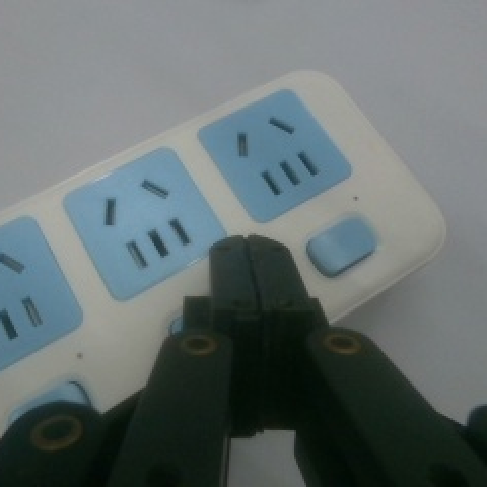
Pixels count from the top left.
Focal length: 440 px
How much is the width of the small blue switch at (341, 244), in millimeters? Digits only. 11
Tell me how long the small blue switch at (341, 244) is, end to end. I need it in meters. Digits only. 0.019
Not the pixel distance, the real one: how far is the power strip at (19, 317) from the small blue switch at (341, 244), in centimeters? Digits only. 8.4
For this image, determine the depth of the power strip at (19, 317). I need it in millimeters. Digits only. 107
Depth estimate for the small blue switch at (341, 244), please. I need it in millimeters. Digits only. 116
